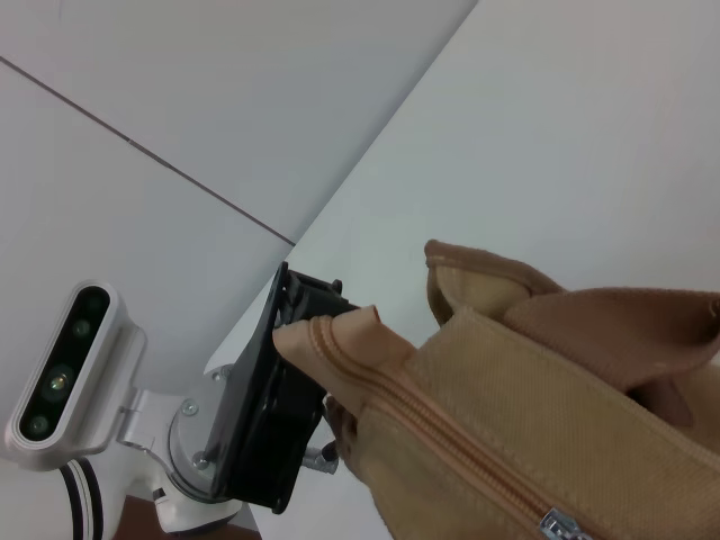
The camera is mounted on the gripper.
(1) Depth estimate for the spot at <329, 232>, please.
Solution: About 73.9 cm
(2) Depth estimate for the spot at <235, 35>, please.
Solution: About 65.6 cm
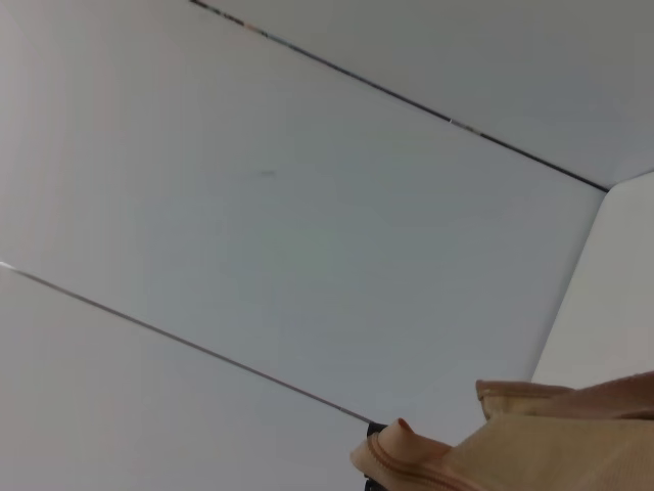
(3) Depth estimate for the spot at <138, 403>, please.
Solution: About 75.9 cm
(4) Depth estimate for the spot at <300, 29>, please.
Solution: About 75.0 cm
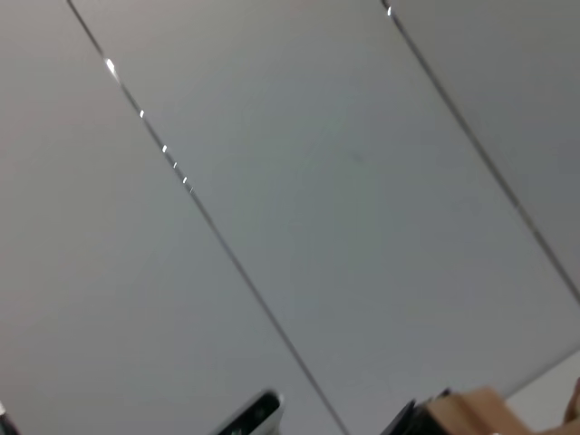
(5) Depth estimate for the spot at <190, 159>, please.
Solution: About 79.8 cm
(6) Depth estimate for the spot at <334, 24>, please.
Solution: About 82.7 cm
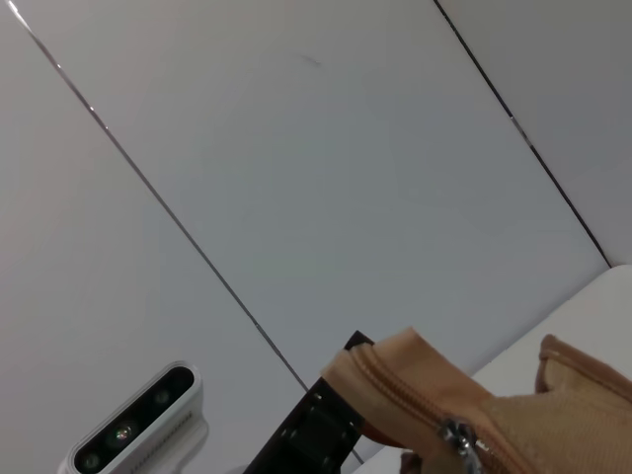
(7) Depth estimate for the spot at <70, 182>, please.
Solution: About 65.9 cm
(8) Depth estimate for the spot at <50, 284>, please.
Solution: About 66.1 cm
